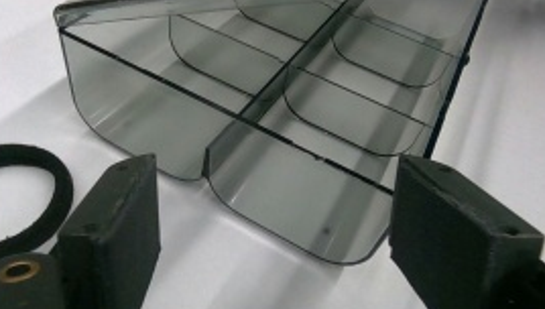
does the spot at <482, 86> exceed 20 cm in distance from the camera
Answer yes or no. yes
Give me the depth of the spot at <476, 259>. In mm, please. From the viewpoint of this photo, the spot at <476, 259> is 72 mm away.
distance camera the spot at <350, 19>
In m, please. The distance from the camera to the spot at <350, 19> is 0.261 m.
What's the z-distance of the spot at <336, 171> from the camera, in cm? From the viewpoint of this photo, the spot at <336, 171> is 12.2 cm away.
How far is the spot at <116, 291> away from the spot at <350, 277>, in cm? The spot at <116, 291> and the spot at <350, 277> sit about 9.9 cm from each other.
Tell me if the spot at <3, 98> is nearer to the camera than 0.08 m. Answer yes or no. no
